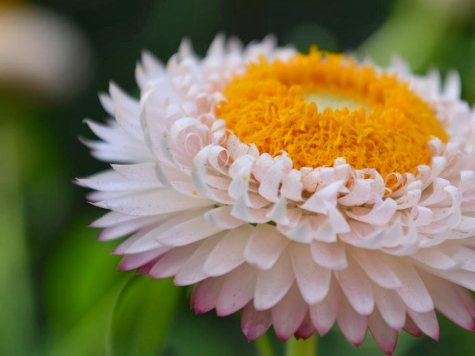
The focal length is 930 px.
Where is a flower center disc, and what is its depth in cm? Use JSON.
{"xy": [331, 114], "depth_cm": 9.5}
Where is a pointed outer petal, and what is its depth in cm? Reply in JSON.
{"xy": [153, 202], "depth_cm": 9.1}
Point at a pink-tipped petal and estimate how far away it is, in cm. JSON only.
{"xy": [309, 274], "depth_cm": 8.5}
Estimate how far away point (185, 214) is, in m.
0.092
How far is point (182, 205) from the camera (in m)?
0.090
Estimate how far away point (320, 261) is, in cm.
8.4
